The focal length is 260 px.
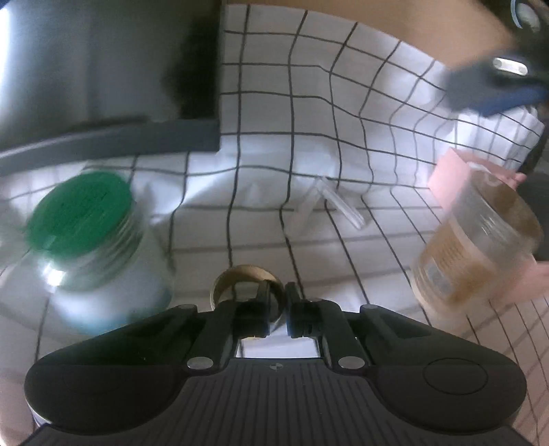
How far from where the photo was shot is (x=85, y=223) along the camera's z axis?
0.296 ft

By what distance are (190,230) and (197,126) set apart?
91mm

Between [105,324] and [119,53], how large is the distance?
135 mm

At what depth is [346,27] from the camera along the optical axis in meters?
0.170

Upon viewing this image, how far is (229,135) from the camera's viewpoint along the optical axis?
0.213 meters

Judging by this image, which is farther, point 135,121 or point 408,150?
point 408,150

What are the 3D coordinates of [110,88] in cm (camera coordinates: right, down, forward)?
(-8.3, -7.0, 9.6)

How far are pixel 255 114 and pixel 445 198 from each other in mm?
247

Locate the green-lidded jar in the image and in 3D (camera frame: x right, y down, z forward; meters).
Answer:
(92,250), at (-0.076, 0.010, 0.087)

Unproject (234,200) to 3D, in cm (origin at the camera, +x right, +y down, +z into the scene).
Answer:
(-3.2, -2.1, 20.1)

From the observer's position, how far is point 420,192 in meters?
0.290

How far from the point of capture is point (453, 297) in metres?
0.145

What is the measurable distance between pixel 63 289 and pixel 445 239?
22.2 centimetres

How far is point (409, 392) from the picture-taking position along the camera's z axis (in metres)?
0.044

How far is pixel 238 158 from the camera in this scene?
213 millimetres

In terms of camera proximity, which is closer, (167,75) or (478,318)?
(167,75)

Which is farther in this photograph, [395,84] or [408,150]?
[408,150]

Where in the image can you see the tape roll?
[247, 280]

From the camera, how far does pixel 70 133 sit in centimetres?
10.4
